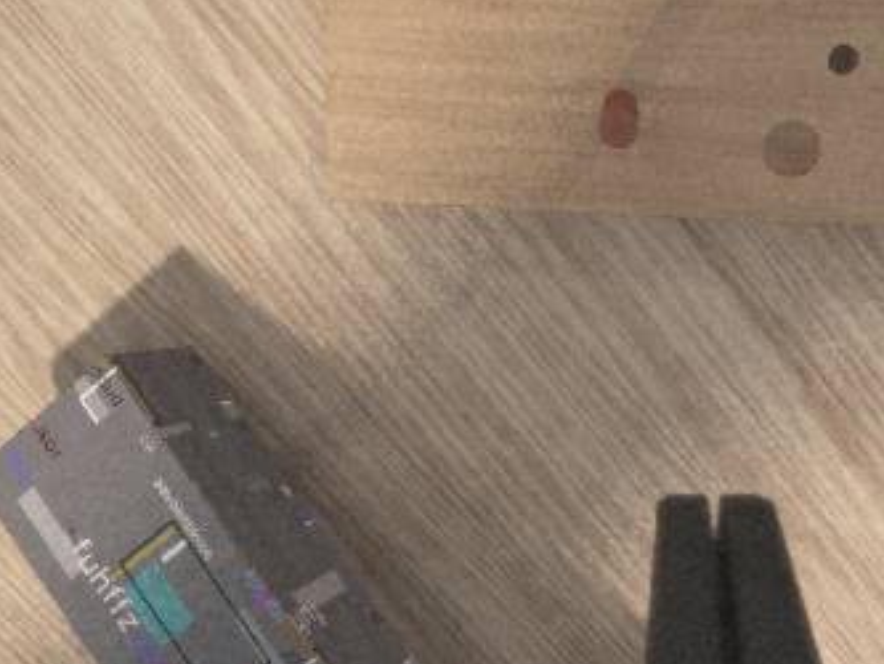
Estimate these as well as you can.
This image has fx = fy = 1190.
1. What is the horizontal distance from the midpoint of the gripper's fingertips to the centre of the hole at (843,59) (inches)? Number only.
2.0
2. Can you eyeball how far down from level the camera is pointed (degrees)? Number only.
72
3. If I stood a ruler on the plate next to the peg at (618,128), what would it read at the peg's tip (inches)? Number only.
1.8
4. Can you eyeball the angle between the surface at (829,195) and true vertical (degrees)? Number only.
90
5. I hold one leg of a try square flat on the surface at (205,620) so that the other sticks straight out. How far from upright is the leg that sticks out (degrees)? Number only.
17
